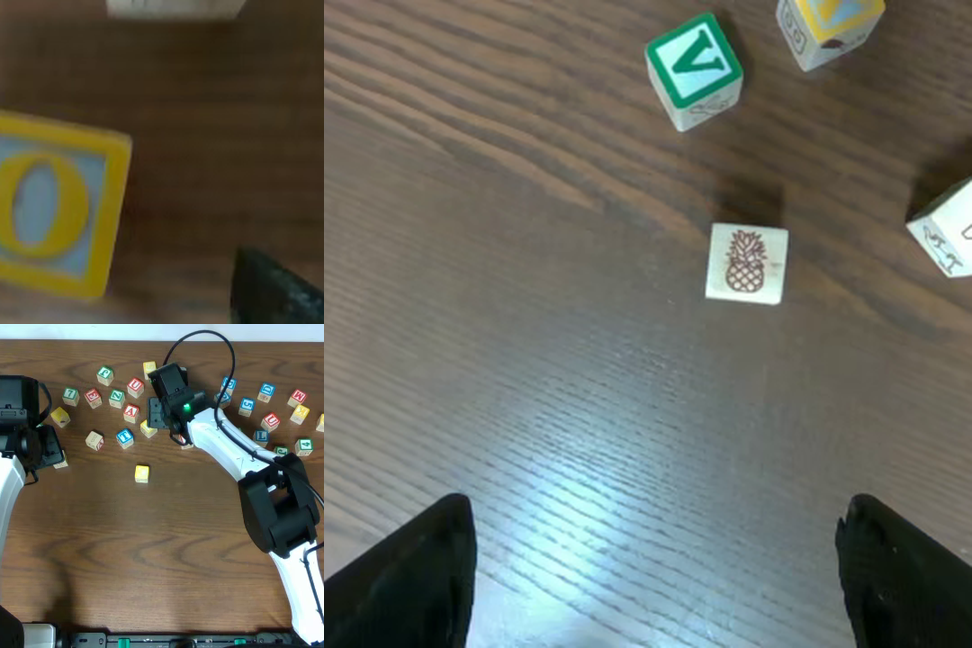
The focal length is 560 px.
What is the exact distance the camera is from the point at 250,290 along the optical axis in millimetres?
94

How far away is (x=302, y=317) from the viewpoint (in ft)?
0.261

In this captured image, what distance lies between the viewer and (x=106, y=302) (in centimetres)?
13.2

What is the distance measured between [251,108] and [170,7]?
0.030 metres

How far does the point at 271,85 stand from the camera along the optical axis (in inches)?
5.35

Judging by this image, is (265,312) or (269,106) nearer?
(265,312)

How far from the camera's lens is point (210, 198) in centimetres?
13.4

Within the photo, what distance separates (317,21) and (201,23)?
0.084 feet

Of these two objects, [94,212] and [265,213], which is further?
[265,213]

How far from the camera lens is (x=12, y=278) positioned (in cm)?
10.1

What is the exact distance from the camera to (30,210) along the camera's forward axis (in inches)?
3.96

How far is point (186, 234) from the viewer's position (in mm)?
134

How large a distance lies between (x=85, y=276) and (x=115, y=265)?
0.102 feet

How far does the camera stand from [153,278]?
133mm

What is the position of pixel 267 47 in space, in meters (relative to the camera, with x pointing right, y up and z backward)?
(0.023, 0.026, -0.136)

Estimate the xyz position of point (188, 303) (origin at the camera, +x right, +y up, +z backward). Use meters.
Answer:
(0.005, -0.031, -0.133)

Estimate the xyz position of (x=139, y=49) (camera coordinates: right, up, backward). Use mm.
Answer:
(-5, 27, -134)

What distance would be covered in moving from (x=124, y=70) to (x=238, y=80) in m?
0.026

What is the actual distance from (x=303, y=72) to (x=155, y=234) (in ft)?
0.164

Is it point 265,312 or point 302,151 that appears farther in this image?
point 302,151
